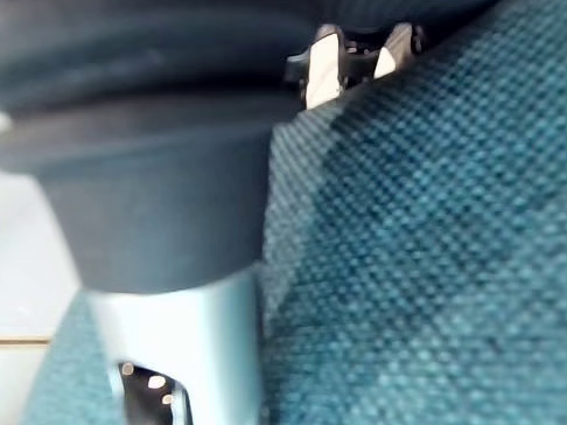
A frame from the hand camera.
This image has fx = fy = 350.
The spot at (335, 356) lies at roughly 8.1 centimetres from the camera.
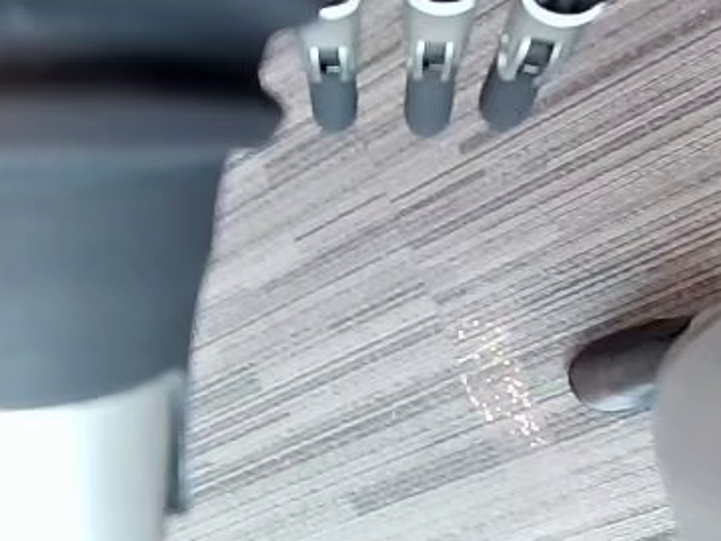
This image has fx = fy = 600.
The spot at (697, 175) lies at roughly 49.3 centimetres from the camera.
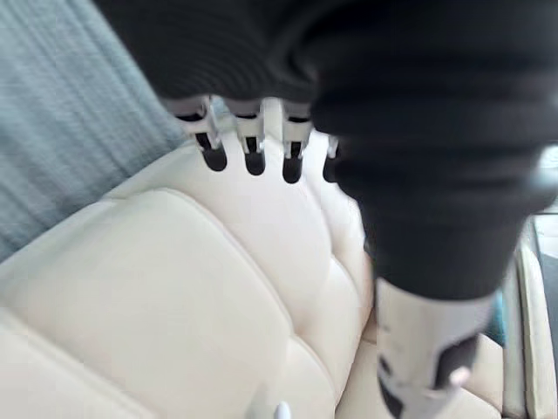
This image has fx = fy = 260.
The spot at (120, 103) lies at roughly 52.0 centimetres from the camera.
